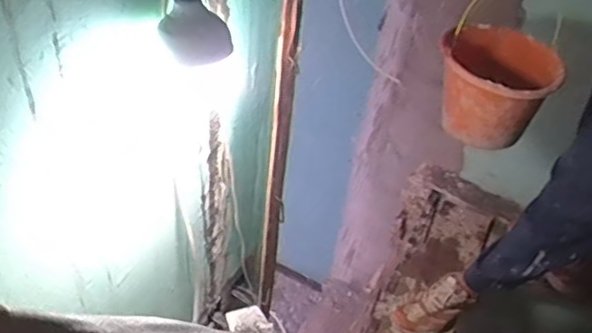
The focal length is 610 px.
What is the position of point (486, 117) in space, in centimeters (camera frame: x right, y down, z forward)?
(43.6, -11.3, 138.8)

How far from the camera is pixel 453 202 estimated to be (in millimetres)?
2203

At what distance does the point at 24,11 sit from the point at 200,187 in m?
0.547

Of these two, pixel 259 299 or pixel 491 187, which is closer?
pixel 259 299

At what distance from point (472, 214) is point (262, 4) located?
1318 mm

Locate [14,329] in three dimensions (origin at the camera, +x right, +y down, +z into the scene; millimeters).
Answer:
(-170, 99, 367)

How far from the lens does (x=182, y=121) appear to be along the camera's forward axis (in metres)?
0.967

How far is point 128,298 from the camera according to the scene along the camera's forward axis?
102.7 centimetres

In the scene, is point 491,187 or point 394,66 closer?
point 394,66

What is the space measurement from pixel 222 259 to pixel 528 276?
0.837m

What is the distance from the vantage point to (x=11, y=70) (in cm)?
59.7

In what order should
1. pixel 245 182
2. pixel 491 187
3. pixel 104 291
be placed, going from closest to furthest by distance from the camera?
pixel 104 291 < pixel 245 182 < pixel 491 187

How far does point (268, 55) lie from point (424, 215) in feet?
3.767

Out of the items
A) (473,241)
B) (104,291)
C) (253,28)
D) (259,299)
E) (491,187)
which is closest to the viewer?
(104,291)

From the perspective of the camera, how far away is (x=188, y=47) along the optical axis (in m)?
0.742

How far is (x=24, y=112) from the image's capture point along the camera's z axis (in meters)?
0.640

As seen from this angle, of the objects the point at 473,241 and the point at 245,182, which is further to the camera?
the point at 473,241

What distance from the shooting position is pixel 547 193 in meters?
1.498

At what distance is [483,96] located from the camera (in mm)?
1340

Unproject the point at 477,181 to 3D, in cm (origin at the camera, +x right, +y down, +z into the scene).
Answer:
(79.6, 6.6, 266.1)

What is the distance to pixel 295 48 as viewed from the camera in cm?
117.6

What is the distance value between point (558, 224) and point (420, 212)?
64.8 centimetres

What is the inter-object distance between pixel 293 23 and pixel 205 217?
409 mm
